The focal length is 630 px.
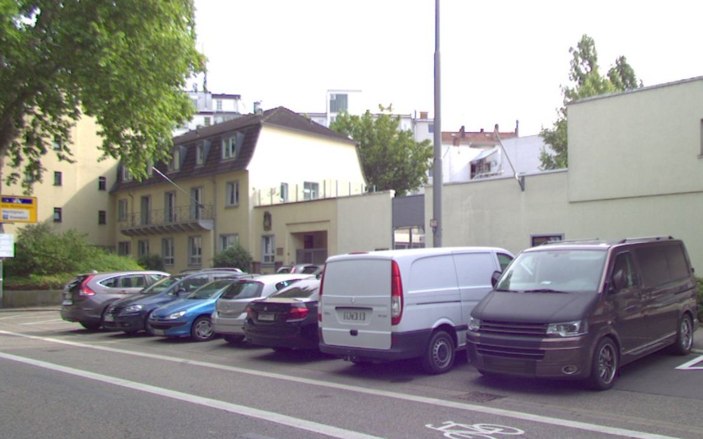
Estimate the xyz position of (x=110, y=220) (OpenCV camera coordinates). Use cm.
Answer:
(-1903, 11, 5252)

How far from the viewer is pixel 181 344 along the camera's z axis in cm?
1435

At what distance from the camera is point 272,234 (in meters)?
38.7

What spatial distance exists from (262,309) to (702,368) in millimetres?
7107

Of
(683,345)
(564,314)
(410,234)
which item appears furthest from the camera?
(410,234)

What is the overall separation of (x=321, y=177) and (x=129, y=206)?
16619 millimetres

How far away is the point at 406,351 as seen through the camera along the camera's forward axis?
8820 mm

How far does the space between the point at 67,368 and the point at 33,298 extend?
21.4 m

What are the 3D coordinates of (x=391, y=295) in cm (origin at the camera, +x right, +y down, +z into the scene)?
(58, 104, 891)

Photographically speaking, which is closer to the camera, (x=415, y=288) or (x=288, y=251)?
(x=415, y=288)

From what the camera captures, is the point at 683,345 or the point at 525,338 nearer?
the point at 525,338

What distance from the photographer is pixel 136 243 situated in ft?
162

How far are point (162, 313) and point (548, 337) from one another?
977 cm

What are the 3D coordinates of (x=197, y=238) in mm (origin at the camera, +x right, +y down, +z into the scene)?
(-10203, 1283, 43583)

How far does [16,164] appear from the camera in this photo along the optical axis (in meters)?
41.5

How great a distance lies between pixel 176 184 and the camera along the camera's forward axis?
1809 inches

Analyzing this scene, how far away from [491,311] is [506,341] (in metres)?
0.53

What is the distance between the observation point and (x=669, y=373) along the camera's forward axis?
8350 mm

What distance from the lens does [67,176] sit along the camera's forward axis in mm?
50237

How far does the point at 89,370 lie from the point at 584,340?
7714mm

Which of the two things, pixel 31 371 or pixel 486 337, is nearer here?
pixel 486 337

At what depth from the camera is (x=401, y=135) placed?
55.1m

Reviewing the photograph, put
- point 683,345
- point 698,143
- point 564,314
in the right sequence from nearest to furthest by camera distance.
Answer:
point 564,314, point 683,345, point 698,143
